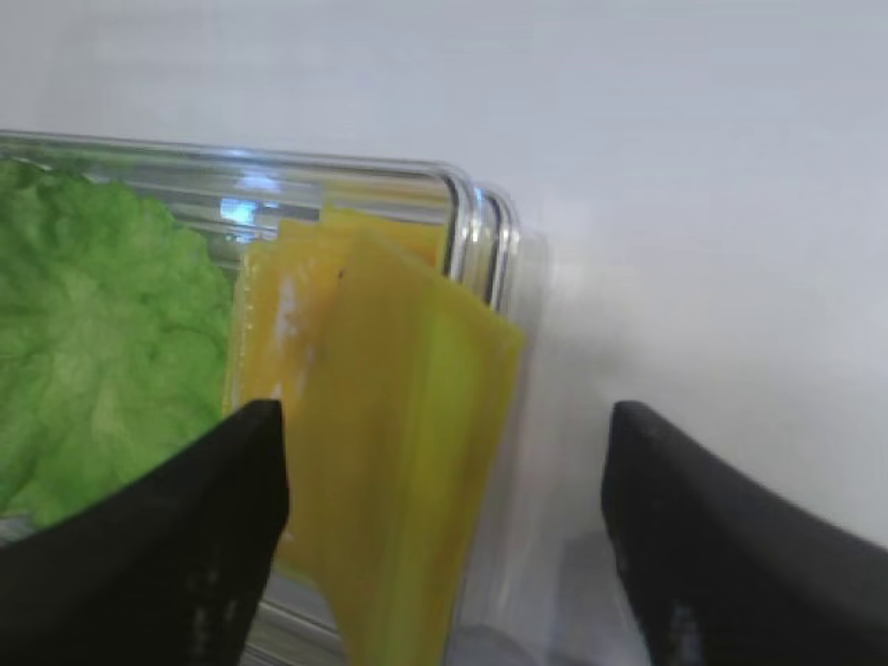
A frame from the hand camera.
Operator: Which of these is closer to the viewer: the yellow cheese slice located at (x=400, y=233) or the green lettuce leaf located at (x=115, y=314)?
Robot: the yellow cheese slice
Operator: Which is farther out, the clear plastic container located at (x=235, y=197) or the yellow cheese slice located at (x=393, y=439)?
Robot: Probably the clear plastic container.
